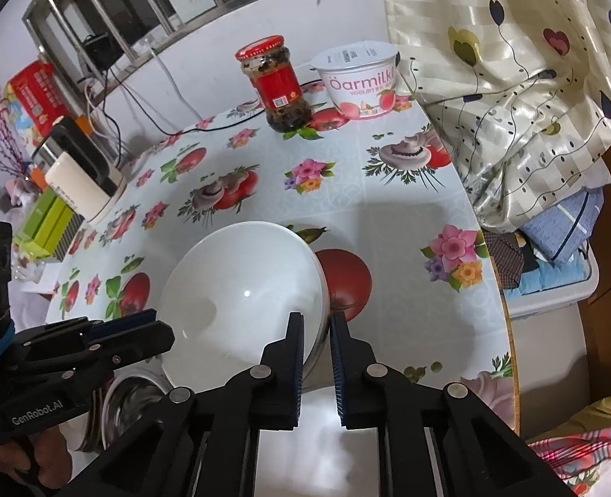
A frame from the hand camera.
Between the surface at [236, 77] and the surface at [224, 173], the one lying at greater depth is the surface at [236, 77].
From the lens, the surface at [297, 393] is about 7.3 cm away.
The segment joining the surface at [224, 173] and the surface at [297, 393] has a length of 32.9 cm.
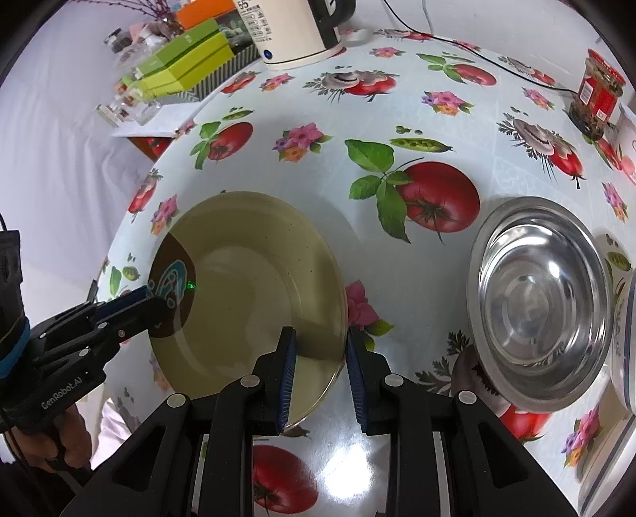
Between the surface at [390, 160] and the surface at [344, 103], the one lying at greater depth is the surface at [344, 103].
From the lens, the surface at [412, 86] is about 21.5 cm away.
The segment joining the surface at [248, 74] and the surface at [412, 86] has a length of 30.0 cm.
